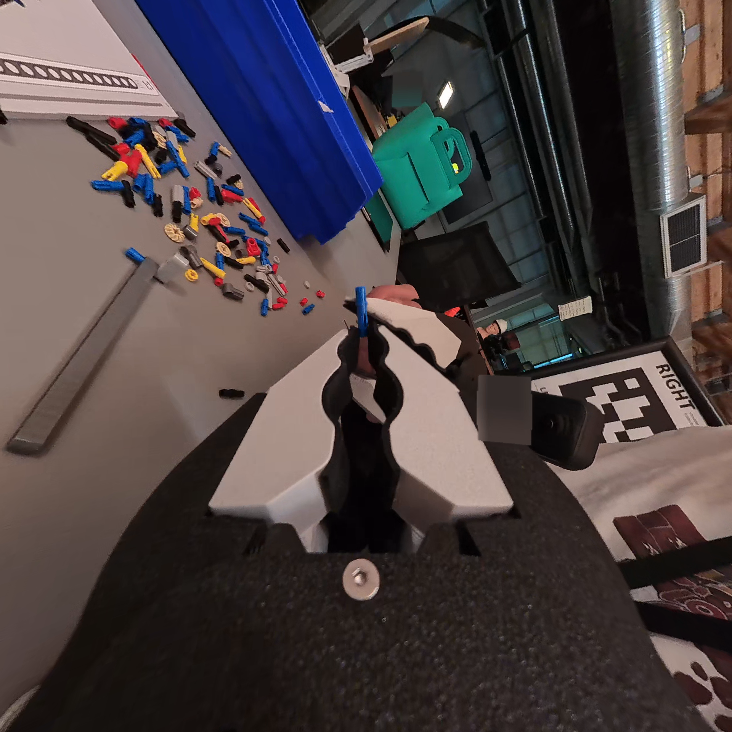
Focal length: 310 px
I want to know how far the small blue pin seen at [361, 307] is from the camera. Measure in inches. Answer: 5.7 inches from the camera.
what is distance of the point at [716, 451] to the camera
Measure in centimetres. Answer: The camera is 28.0 centimetres from the point at [716, 451].
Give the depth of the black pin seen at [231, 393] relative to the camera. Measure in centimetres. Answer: Looks like 19.9 centimetres.
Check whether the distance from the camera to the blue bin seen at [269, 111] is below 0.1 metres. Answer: no
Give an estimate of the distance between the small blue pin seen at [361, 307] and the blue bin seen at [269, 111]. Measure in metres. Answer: That's roughly 0.283 metres.
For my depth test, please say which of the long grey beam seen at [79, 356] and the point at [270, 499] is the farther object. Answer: The long grey beam seen at [79, 356], it's more distant.
